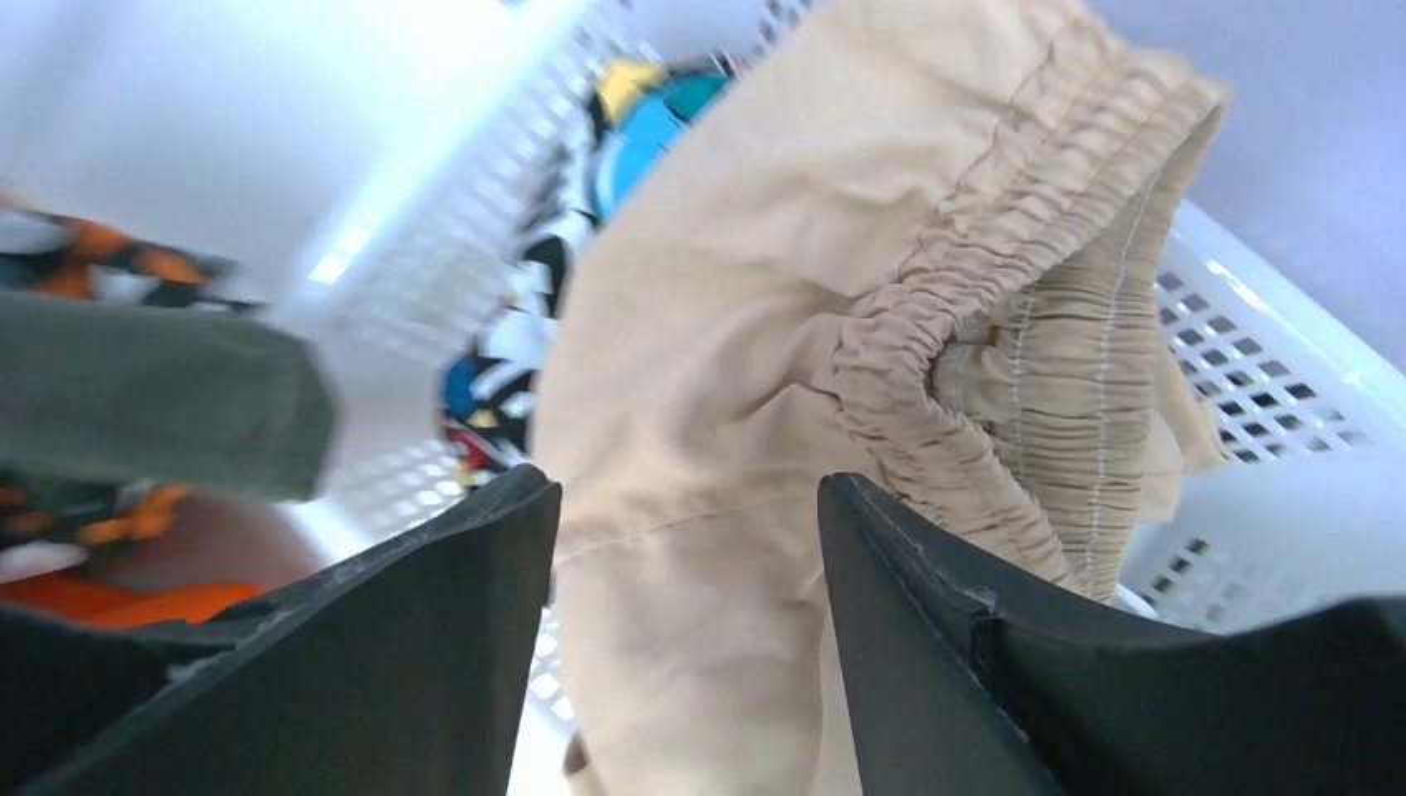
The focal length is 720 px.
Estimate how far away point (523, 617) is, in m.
0.123
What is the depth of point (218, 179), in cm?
37.8
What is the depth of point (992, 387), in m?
0.195
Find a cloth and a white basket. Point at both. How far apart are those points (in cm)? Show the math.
Cloth: at (652, 98), depth: about 25.2 cm
White basket: at (1290, 377), depth: about 23.0 cm
Gap in the image plane: about 23.1 cm
Depth gap = 25.2 - 23.0 = 2.2 cm
Total distance = sqrt(gap in the image plane^2 + depth gap^2) = sqrt(23.1^2 + 2.2^2) = 23.2 cm
